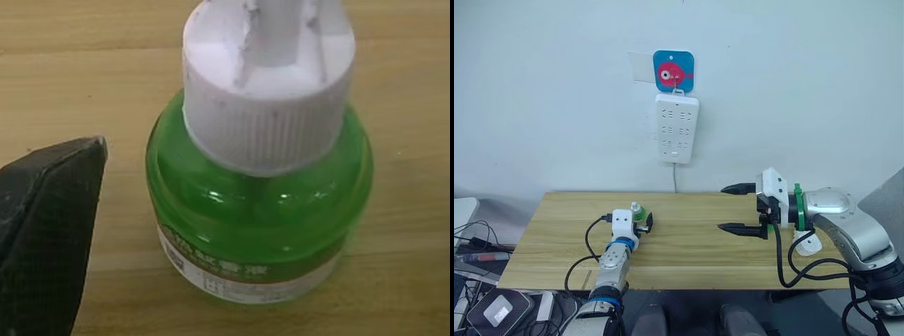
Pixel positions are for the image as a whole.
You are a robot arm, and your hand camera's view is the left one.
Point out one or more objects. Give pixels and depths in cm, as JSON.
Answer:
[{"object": "upright bottle", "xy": [262, 158], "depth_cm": 8.0}]

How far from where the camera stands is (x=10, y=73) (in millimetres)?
166

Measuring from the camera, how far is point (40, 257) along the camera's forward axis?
0.07 metres

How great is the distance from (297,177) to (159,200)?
0.090 ft

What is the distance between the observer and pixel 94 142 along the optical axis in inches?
3.61

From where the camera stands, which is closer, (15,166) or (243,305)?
(15,166)

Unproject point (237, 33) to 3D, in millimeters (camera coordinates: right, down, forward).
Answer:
(1, -17, 68)

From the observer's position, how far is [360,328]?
0.393 feet

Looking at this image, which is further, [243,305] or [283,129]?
[243,305]

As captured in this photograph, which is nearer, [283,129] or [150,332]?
[283,129]

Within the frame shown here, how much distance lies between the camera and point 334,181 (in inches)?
3.70

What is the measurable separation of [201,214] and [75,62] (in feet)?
0.32

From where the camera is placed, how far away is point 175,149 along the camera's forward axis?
9.4 cm

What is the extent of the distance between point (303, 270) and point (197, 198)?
2.5 cm

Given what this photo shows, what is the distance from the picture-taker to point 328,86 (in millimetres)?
71

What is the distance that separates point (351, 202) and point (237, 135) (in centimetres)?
3.2

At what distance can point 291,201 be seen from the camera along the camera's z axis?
0.09 metres

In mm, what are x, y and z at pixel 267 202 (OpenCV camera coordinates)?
(7, 6, 91)
